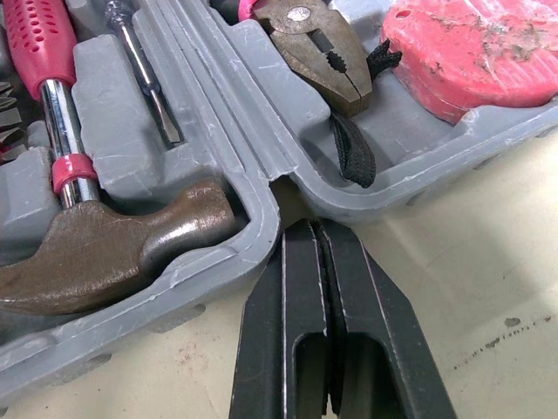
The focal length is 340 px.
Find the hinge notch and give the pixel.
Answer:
(284, 194)

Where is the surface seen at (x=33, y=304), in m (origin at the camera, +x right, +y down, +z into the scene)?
(-0.057, 0.022, 0.079)

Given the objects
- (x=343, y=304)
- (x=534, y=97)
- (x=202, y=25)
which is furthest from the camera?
(x=202, y=25)

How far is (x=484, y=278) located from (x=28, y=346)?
11.4 centimetres

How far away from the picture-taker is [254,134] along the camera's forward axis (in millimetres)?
94

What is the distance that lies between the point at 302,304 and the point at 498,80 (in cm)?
8.3

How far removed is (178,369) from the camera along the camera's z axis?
96mm

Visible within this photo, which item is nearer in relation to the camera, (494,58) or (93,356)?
(93,356)

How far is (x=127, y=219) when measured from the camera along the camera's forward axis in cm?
8.6

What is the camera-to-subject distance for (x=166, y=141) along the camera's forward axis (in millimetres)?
109

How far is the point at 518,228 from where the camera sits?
0.330 feet

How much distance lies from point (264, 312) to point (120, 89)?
3.47 inches

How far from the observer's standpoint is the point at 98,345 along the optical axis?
0.070m

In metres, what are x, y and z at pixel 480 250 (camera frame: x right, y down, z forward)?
(0.059, 0.013, 0.100)

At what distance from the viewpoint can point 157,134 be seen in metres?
0.106

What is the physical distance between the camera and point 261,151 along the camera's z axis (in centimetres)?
9.1

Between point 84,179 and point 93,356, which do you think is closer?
point 93,356

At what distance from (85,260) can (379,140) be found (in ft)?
0.298
